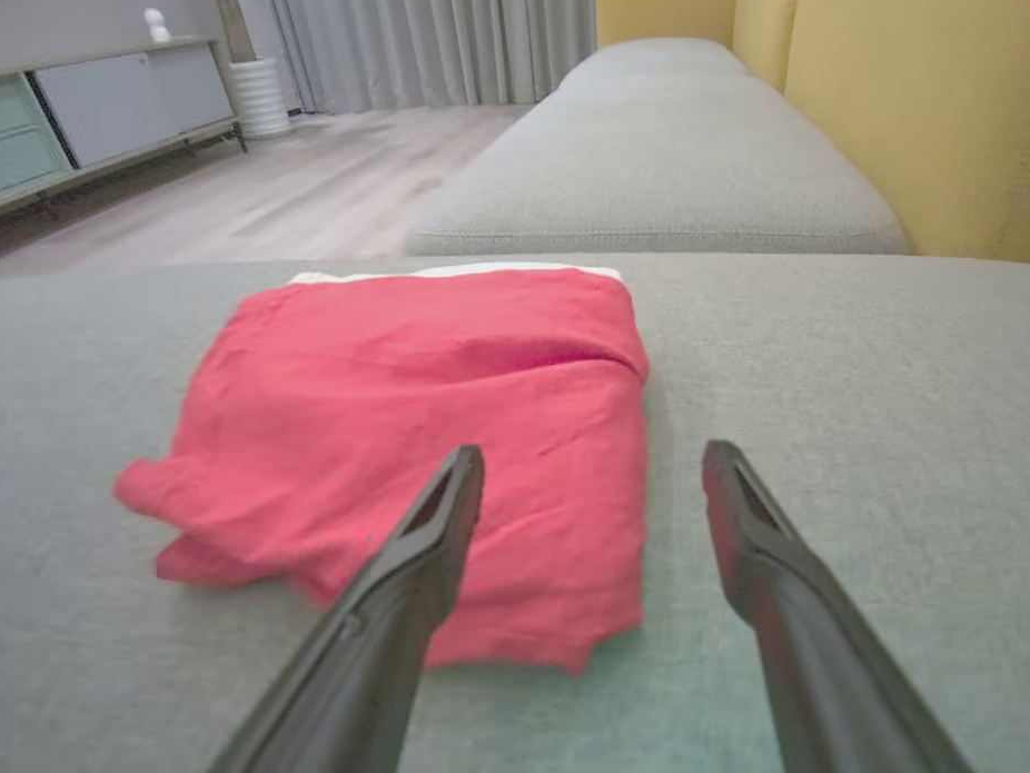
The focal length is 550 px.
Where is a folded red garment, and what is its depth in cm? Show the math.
Pixel: (428, 418)
Endpoints: (163, 457), (645, 471)
Size in the image = √((645 − 163)² + (471 − 457)²) = 482 px
True size ≈ 16.6 cm
Distance from the camera = focal length × true size ÷ size in the image = 550 × 16.6 ÷ 482 = 18.9 cm
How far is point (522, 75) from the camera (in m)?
3.280
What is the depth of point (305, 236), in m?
1.634
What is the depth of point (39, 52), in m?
1.983
